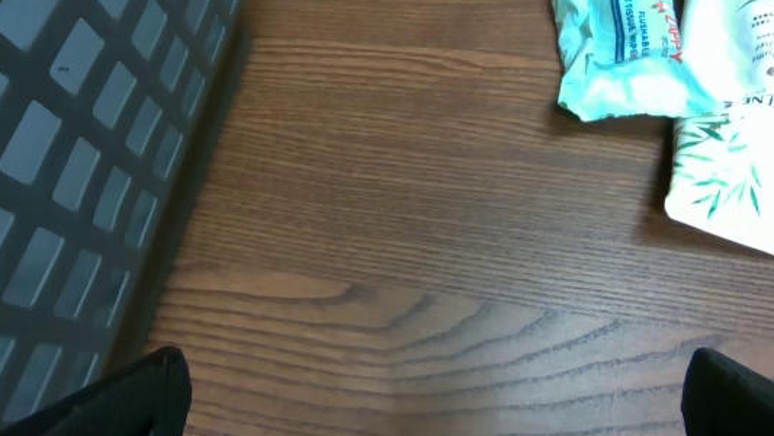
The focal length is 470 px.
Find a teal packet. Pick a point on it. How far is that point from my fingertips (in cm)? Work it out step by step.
Where the fingertips would meet: at (425, 374), depth ≈ 9.5 cm
Teal packet: at (628, 77), depth ≈ 24.9 cm
Ahead = object depth - fingertip depth = 24.9 - 9.5 = 15.4 cm
Right of the fingertips ≈ 10.6 cm
Down from the fingertips ≈ -10.2 cm
Total distance = sqrt(ahead^2 + right^2 + down^2) = sqrt(15.4^2 + 10.6^2 + (-10.2)^2) = 21.3 cm
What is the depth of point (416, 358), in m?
0.232
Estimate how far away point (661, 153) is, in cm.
26.4
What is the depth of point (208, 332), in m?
0.247
